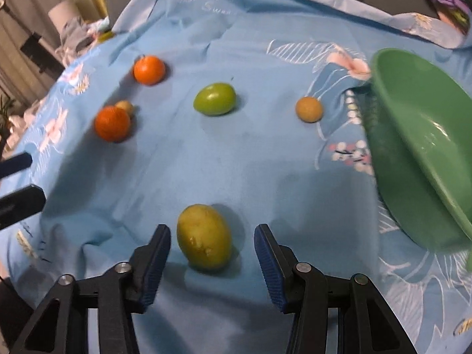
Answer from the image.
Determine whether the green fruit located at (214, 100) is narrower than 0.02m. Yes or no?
no
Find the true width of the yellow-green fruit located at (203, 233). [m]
0.034m
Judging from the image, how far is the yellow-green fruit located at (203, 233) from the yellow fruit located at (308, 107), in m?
0.145m
